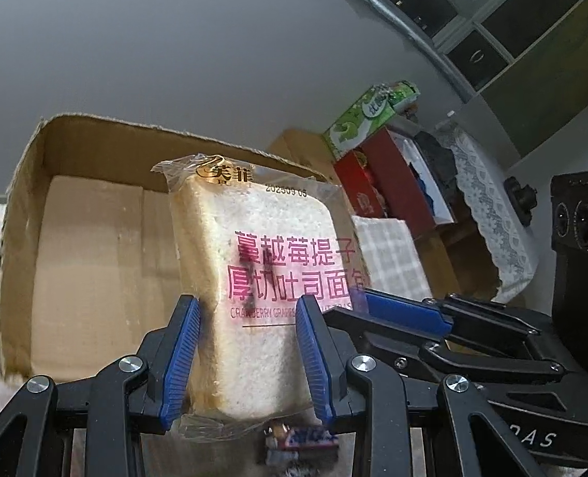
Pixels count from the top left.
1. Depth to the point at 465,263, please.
147.0 cm
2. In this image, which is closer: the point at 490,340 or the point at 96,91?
the point at 490,340
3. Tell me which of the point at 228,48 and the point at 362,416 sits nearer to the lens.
the point at 362,416
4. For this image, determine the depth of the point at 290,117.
82.5 cm
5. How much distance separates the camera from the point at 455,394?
6.8 cm
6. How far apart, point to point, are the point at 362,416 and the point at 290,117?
84.4 cm
